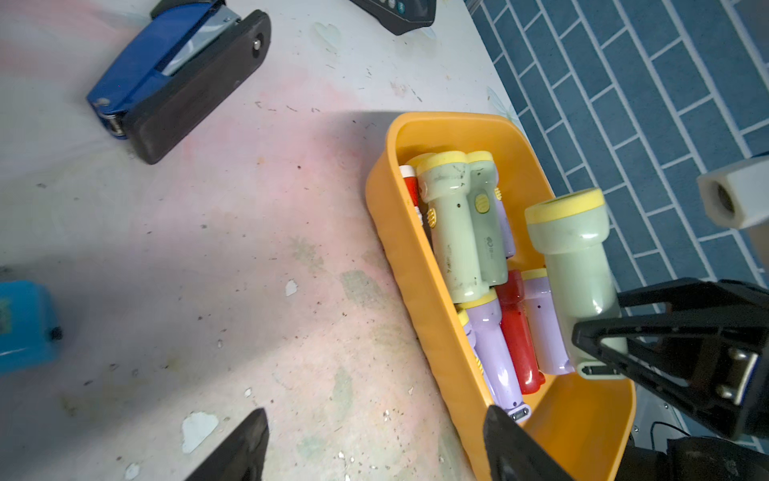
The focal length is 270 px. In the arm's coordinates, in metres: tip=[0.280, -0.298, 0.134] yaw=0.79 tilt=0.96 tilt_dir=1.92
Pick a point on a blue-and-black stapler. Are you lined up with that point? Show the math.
Blue-and-black stapler: at (198, 51)
Where the gripper would land if lowered vertically: (285, 388)
Error right in the picture ≈ -0.097 m
Error up in the picture ≈ 0.218 m
Picture right, in the arm's axes = (cos(yaw), sin(yaw)) = (cos(0.79), sin(0.79)) = (0.704, 0.710)
Picture up, in the arm's axes = (-sin(yaw), cos(yaw)) = (-0.710, 0.704)
Move = error right · picture right + error up · picture up = -0.097 · (0.704, 0.710) + 0.218 · (-0.710, 0.704) = (-0.223, 0.085) m
New position = tip + move = (0.280, -0.298) + (-0.223, 0.085) = (0.057, -0.213) m
Distance to move = √((-0.223)² + 0.085²) = 0.239 m
Lined up (within 0.02 m)? 0.239 ≥ 0.02, so no
